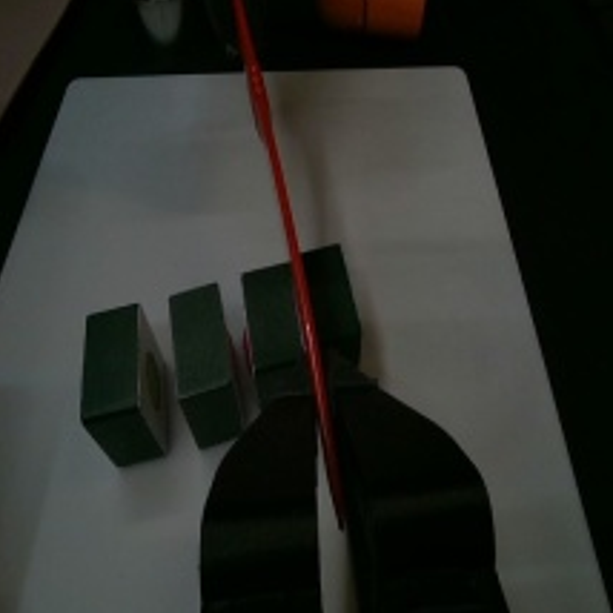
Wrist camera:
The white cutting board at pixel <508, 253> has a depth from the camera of 8.2 in.
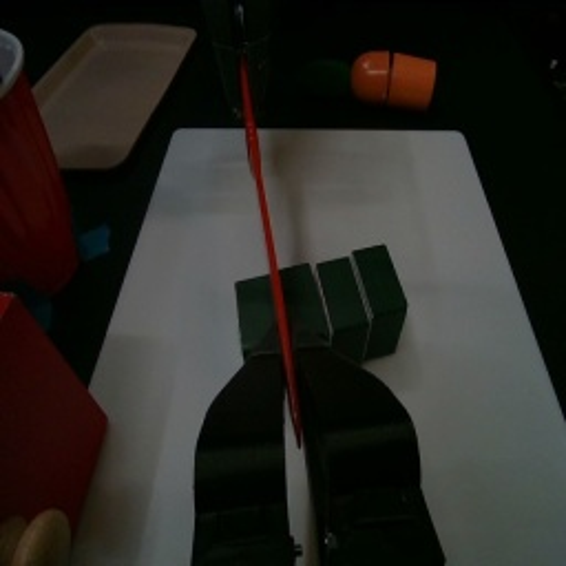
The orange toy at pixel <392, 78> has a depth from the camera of 11.2 in.
